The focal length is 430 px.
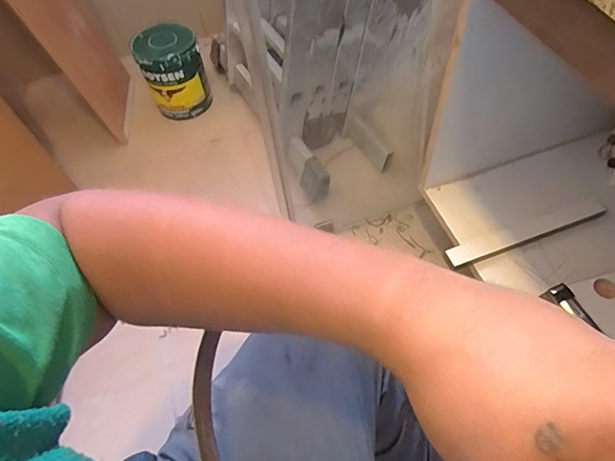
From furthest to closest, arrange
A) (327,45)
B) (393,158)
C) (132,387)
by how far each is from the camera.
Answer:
(393,158)
(327,45)
(132,387)

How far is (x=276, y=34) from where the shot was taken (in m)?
1.192

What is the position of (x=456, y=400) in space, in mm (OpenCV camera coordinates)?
(54, 61, 155)

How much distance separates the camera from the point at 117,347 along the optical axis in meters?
0.859

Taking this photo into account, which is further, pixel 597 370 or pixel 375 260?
pixel 375 260

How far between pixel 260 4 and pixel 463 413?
1.187 metres

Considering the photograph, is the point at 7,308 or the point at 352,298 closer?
the point at 352,298

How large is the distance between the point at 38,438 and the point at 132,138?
46.85 inches

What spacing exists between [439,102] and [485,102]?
0.176 metres

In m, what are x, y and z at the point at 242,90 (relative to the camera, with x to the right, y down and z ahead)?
(-0.194, -0.415, 1.279)

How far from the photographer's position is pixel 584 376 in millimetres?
146

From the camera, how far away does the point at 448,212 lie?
809 millimetres

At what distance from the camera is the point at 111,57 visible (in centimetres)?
113.6

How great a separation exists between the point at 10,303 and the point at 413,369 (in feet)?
0.641

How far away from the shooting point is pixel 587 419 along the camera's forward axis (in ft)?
0.454

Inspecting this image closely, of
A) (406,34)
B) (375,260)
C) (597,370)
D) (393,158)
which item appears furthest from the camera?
(393,158)

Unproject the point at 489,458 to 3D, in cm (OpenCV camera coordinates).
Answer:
(6.2, 7.7, 14.5)

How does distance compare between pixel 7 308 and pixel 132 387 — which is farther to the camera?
pixel 132 387

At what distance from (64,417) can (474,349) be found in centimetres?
19.2

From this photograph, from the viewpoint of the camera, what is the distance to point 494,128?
0.852 meters

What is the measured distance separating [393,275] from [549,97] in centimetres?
83.2

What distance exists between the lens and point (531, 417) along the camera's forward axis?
5.64 inches

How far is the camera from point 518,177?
866 mm
